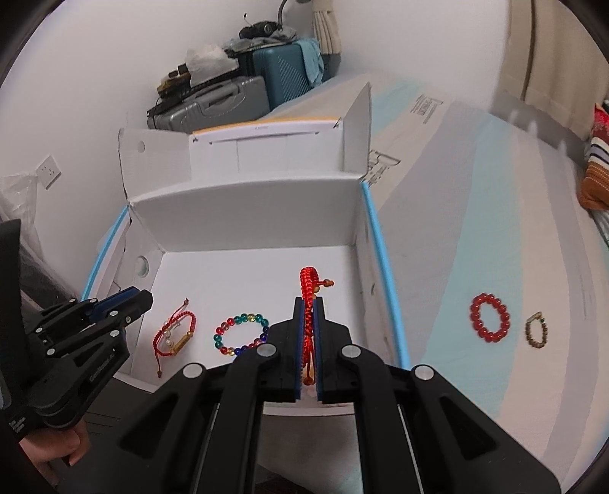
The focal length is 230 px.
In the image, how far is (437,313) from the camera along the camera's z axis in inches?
10.55

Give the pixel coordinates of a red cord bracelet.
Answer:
[174, 335]

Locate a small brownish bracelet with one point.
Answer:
(536, 330)

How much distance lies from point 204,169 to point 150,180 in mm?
165

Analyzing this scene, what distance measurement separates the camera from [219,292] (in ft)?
1.007

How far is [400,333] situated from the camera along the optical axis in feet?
0.488

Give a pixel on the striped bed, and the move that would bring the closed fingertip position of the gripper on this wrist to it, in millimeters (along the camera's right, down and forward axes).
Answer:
(495, 228), offset (359, -75, 225)

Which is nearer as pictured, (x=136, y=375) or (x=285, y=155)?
(x=136, y=375)

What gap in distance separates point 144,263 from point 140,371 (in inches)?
6.66

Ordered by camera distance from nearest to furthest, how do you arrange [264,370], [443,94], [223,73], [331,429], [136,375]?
[264,370] → [331,429] → [136,375] → [223,73] → [443,94]

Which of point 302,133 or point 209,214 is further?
point 302,133

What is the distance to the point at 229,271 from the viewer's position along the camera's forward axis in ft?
1.076

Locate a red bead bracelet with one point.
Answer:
(490, 318)

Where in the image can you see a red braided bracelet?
(309, 300)

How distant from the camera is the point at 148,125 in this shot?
65.0 centimetres

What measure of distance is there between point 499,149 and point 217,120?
974 mm

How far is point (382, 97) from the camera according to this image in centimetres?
76.8

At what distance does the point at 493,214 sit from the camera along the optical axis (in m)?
0.378

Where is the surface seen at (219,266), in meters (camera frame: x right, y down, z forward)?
(-0.139, 0.028, 0.334)

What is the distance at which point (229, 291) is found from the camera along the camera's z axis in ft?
1.007

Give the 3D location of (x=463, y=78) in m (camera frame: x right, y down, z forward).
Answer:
(0.694, -0.777, 0.683)

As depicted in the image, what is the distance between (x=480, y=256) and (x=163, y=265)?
531mm

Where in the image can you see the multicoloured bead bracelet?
[241, 333]
